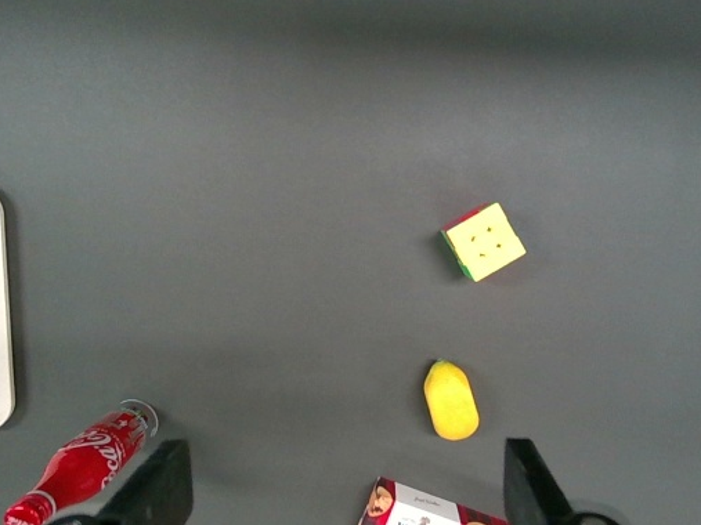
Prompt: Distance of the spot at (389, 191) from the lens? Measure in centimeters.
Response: The spot at (389, 191) has a depth from the camera of 55.3 centimeters.

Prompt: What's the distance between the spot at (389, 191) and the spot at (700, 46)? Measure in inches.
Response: Straight-line distance, the spot at (389, 191) to the spot at (700, 46): 13.9 inches.

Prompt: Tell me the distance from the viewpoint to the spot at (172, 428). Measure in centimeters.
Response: The spot at (172, 428) lies at roughly 58.6 centimeters from the camera.

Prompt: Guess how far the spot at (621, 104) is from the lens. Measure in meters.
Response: The distance between the lens and the spot at (621, 104) is 0.537 meters.

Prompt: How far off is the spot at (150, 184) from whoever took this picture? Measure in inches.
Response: The range from the camera to the spot at (150, 184) is 22.1 inches.

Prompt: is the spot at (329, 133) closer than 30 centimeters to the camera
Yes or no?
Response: No

